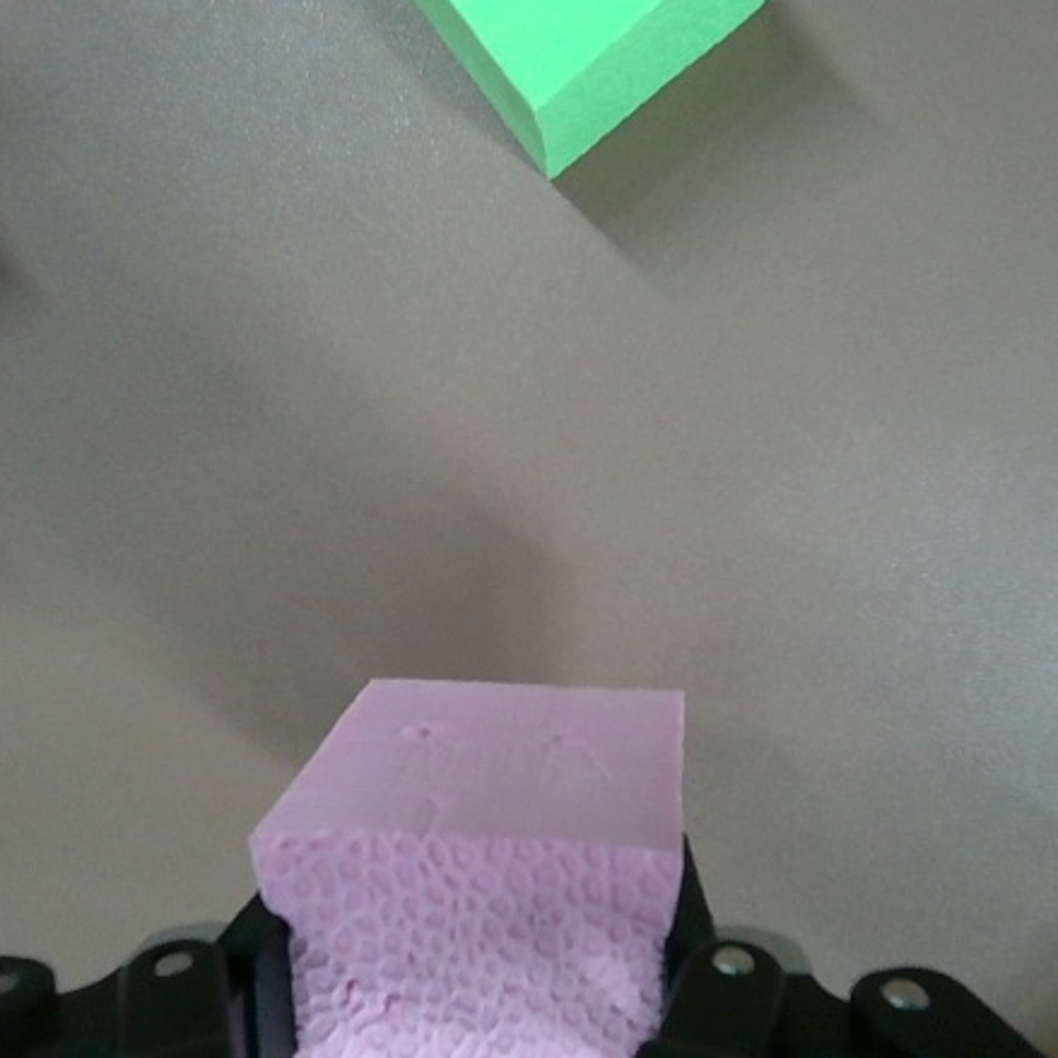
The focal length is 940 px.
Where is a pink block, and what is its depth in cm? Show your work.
Pixel: (471, 856)
Edge pixels: (268, 904), (673, 904)
Apparent size = 673 - 268 = 405 px
Physical size ≈ 5.6 cm
Distance from the camera = focal length · physical size / apparent size = 940 · 5.6 / 405 = 13.0 cm
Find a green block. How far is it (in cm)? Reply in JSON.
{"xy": [567, 49], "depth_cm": 15.3}
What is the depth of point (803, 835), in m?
0.241
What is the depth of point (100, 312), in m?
0.225
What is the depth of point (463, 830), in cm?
12.4
